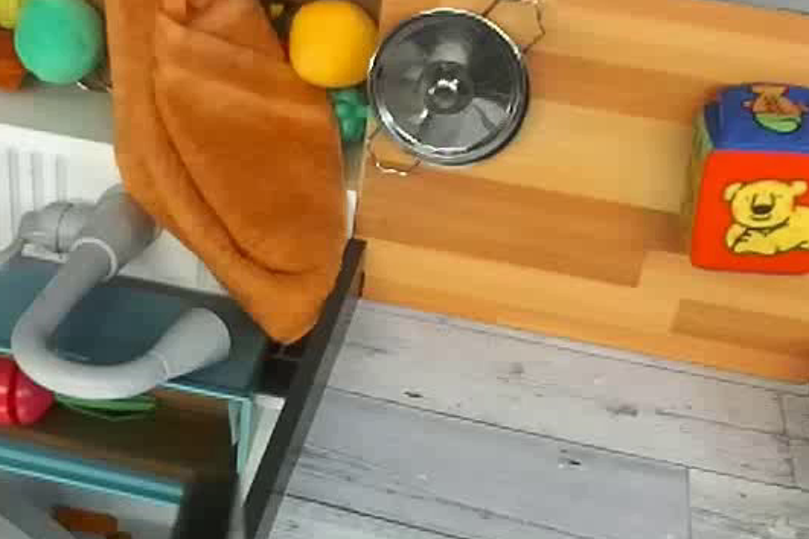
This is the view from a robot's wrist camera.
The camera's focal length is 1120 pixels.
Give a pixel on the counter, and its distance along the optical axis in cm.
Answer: (573, 108), 72cm
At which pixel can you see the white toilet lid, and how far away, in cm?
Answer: Not in frame
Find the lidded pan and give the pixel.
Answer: (450, 84)
